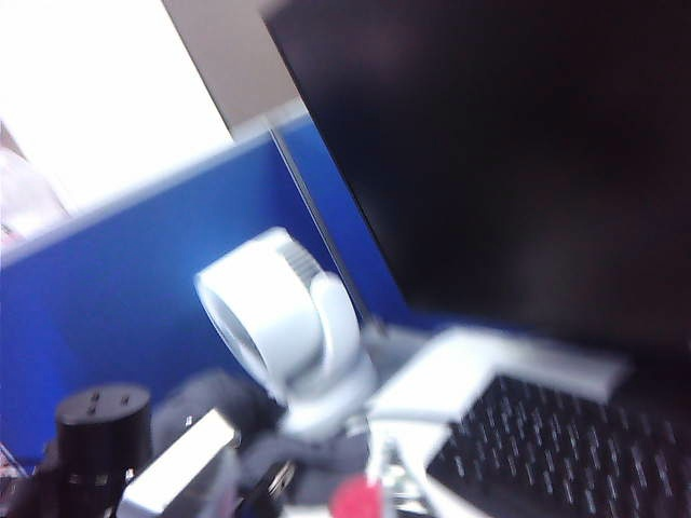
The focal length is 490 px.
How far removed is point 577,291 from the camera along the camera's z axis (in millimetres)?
378

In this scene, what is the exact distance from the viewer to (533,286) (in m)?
0.406

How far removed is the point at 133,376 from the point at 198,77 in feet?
6.577

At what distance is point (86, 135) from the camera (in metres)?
2.197

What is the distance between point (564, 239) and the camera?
0.357 meters

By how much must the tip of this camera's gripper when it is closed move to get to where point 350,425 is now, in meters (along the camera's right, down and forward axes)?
(0.007, 0.176, 0.525)

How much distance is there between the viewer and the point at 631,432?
1.357ft

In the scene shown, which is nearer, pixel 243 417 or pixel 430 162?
pixel 430 162

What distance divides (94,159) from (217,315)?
189.8cm

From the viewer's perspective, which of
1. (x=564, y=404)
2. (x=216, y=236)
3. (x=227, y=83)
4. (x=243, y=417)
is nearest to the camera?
(x=564, y=404)

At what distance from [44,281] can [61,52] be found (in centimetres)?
187.4

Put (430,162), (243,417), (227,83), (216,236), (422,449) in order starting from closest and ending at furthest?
(430,162) → (422,449) → (243,417) → (216,236) → (227,83)

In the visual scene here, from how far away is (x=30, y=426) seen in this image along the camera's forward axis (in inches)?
26.48

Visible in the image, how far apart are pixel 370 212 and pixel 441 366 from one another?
26.2cm

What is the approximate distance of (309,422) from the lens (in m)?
0.676

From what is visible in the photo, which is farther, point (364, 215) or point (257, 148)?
point (257, 148)

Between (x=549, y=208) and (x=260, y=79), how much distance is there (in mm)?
1937

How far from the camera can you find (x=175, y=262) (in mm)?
774

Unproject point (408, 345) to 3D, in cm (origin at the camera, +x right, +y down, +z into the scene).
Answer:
(9.4, 14.6, 80.6)

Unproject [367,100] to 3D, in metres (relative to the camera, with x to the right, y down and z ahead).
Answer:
(0.014, -0.134, 0.419)

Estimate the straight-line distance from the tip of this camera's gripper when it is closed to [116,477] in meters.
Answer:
0.280

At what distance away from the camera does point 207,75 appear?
2.291 meters

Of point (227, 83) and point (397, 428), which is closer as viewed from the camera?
point (397, 428)

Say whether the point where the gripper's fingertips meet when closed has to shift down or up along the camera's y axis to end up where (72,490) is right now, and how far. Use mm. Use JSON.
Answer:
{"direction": "down", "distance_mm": 111}

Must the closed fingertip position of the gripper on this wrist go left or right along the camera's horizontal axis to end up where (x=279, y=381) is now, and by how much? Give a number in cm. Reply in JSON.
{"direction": "left", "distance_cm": 9.4}

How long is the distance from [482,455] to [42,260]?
61.1cm

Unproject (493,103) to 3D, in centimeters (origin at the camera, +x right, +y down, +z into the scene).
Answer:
(9.6, -10.5, 33.4)
